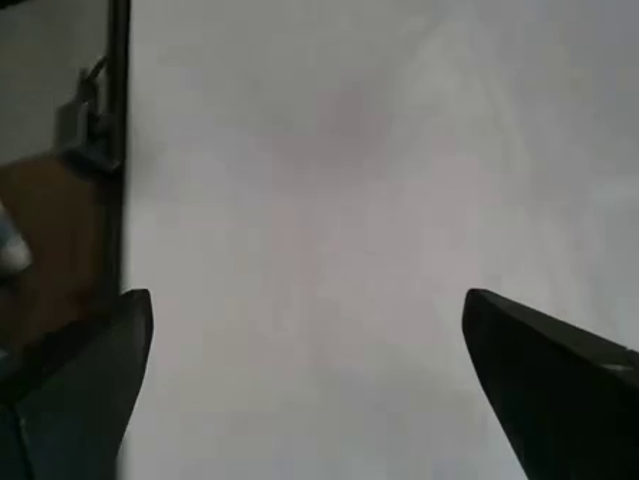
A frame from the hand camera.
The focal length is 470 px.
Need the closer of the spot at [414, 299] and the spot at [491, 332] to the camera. spot at [491, 332]
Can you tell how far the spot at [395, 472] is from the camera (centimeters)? 27.8
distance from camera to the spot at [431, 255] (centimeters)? 31.0
